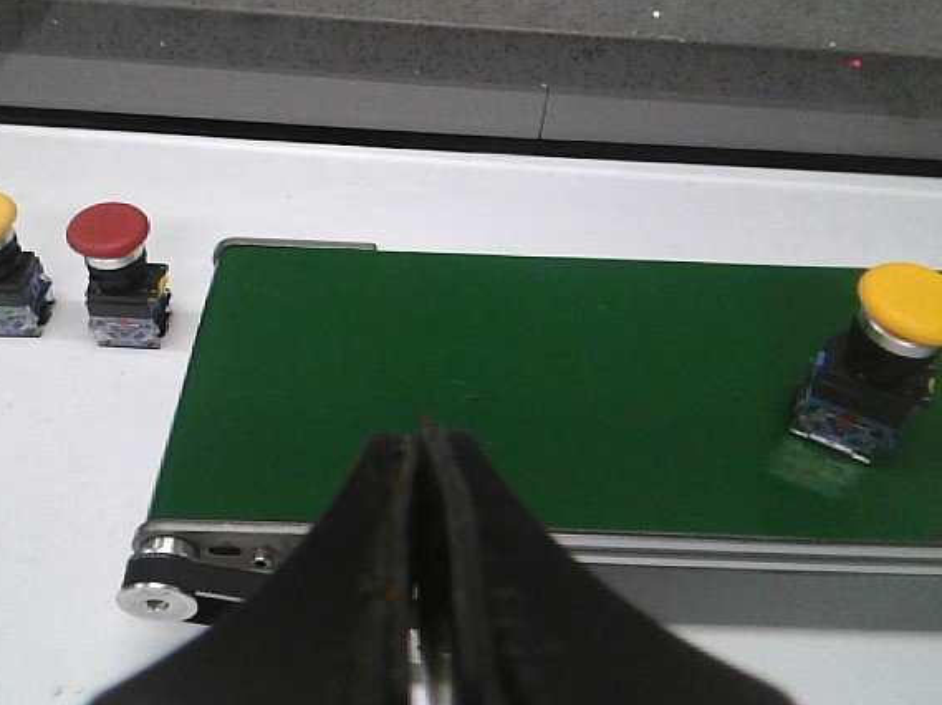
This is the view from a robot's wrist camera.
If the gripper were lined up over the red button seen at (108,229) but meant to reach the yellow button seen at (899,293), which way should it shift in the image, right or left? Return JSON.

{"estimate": "right"}

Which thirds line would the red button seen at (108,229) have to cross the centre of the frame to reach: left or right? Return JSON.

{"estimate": "right"}

